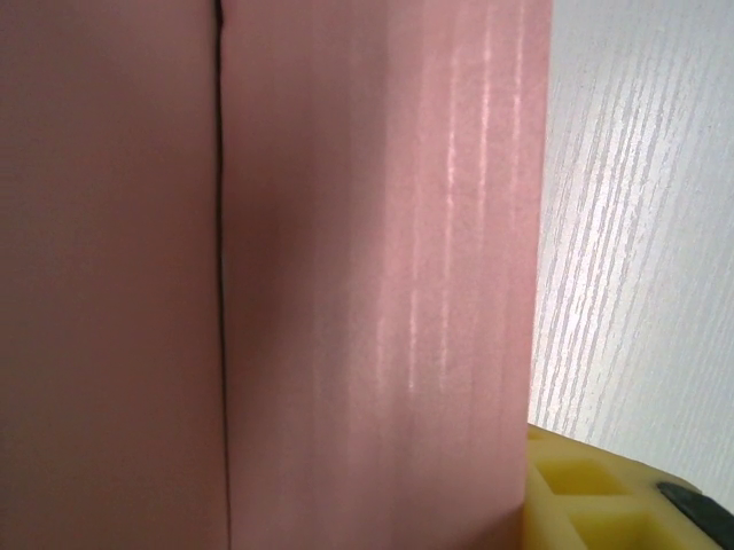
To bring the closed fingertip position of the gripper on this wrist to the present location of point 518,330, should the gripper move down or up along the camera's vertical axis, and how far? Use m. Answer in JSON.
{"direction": "up", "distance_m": 0.028}

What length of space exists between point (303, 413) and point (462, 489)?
0.85 inches

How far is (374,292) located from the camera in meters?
0.052

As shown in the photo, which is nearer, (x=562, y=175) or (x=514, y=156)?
(x=514, y=156)

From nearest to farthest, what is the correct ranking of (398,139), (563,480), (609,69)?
1. (398,139)
2. (563,480)
3. (609,69)

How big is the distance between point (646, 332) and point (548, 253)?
0.045 meters

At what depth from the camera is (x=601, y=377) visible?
0.159 m

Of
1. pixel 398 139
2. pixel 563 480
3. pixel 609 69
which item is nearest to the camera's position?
pixel 398 139

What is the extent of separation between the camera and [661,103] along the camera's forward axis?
0.150 metres

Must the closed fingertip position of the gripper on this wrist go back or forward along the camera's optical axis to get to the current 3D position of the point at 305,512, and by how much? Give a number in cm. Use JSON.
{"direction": "back", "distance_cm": 3.8}

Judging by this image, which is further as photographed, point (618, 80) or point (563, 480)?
point (618, 80)

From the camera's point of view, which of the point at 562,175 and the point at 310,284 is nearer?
the point at 310,284

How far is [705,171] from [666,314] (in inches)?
2.00

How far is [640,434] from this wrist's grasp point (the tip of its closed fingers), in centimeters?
12.2

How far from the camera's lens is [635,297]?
0.157 m

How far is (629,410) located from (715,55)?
12.4 cm

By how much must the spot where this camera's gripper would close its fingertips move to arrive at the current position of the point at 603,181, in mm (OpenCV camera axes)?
(80, -66, 60)

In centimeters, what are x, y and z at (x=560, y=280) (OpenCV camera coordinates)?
(6.9, 0.2, 15.6)

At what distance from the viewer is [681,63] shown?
149 mm

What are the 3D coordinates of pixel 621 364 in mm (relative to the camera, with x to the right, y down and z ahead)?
(92, 32, 159)

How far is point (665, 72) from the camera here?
149 mm

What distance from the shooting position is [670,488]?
6.1 centimetres

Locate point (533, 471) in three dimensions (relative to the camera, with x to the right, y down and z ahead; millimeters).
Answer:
(25, 29, 67)

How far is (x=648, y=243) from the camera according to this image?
0.508 ft

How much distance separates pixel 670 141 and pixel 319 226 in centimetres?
15.4

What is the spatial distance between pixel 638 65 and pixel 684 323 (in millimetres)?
90

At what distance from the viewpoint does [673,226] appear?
0.155 metres
